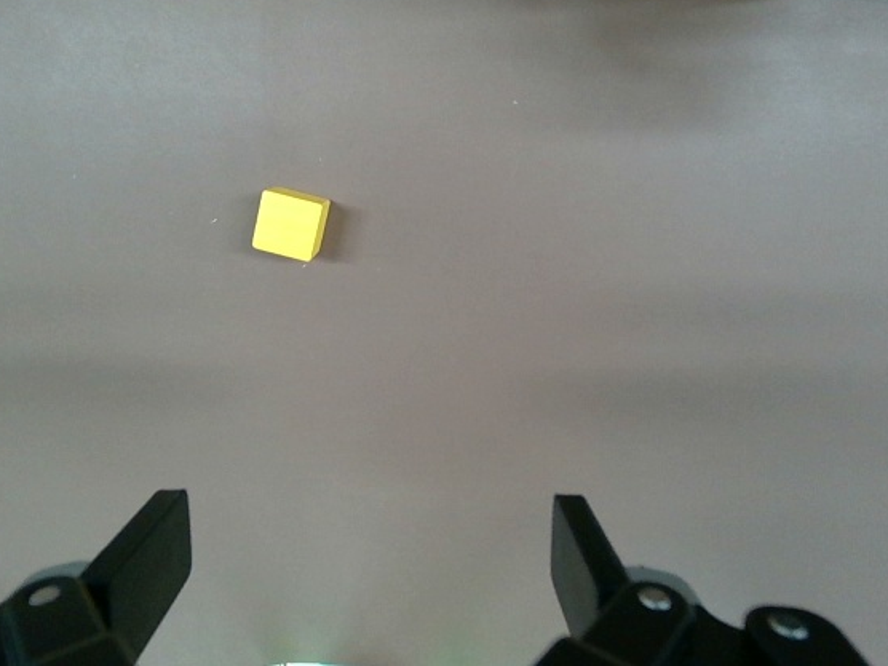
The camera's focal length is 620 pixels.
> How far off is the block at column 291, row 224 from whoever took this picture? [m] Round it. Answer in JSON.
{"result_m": 0.50}
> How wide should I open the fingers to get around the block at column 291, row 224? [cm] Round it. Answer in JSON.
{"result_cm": 6}
